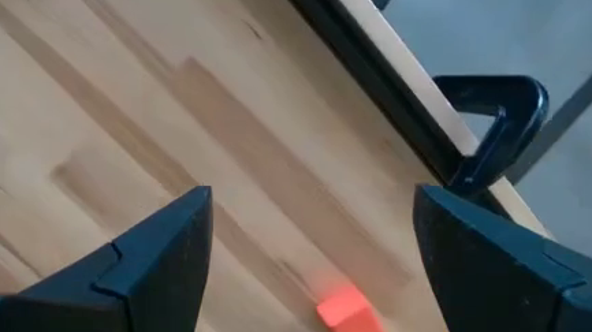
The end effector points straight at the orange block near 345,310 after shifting 36 mm to the right and 163 mm down.
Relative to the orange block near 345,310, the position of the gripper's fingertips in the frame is higher.
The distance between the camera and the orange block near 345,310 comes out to 295 mm.
